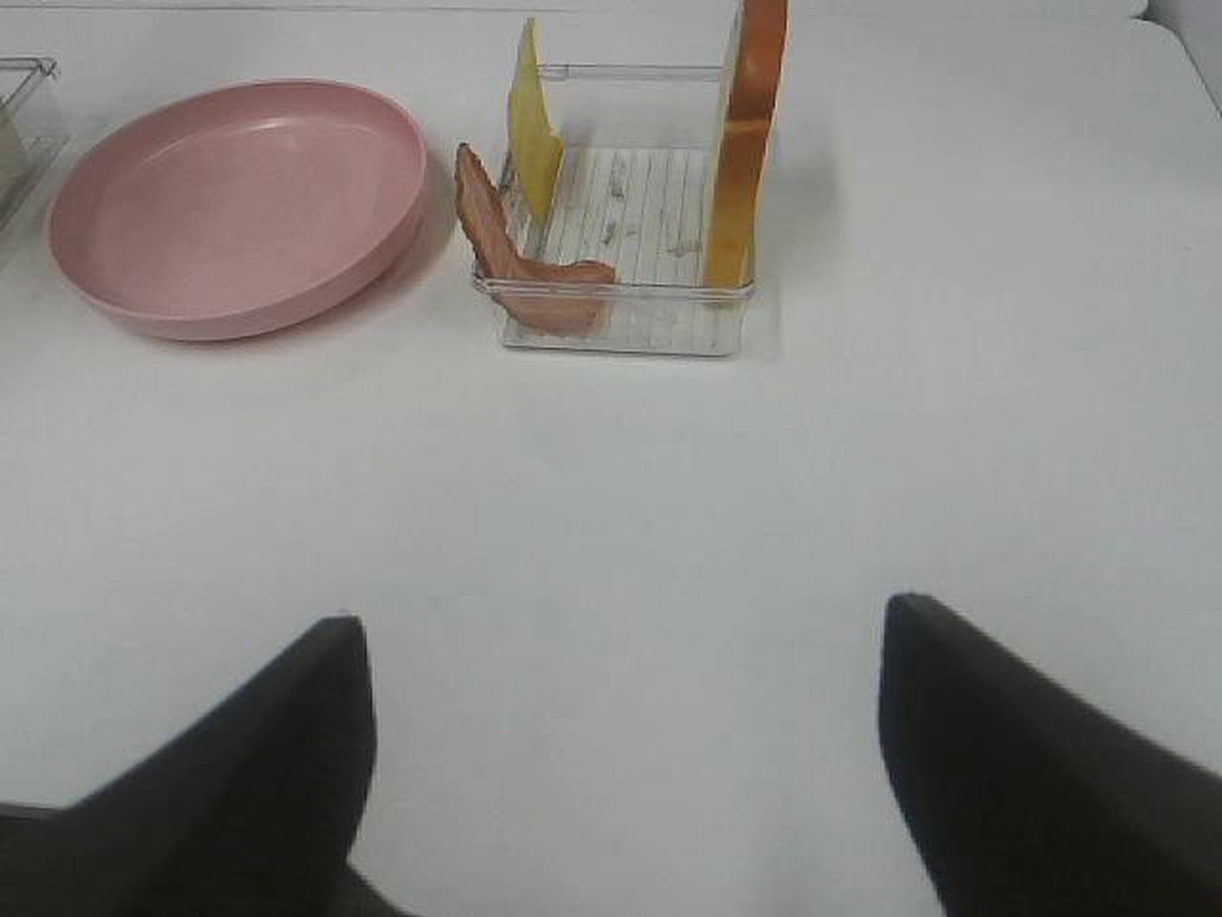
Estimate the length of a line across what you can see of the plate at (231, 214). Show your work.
Real size ≈ 20.0 cm
Edges: (57, 266), (426, 155)
Size in the image = √((426 - 57)² + (266 - 155)²) = 385 px
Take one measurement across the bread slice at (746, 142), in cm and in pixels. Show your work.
Real size ≈ 2.2 cm
Edges: (715, 138), (766, 146)
Size in the image = √((766 - 715)² + (146 - 138)²) = 52 px
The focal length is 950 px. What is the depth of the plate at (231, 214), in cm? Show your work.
Distance = focal length × real size / size in the image = 950 × 20.0 / 385 = 49.4 cm
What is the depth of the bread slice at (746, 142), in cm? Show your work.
Distance = focal length × real size / size in the image = 950 × 2.2 / 52 = 40.2 cm
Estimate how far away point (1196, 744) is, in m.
0.342
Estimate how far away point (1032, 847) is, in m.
0.084
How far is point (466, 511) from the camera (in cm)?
42.0
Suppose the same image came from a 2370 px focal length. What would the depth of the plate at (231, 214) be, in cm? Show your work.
Distance = focal length × real size / size in the image = 2370 × 20.0 / 385 = 123.1 cm
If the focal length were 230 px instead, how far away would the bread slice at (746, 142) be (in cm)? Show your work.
Distance = focal length × real size / size in the image = 230 × 2.2 / 52 = 9.7 cm
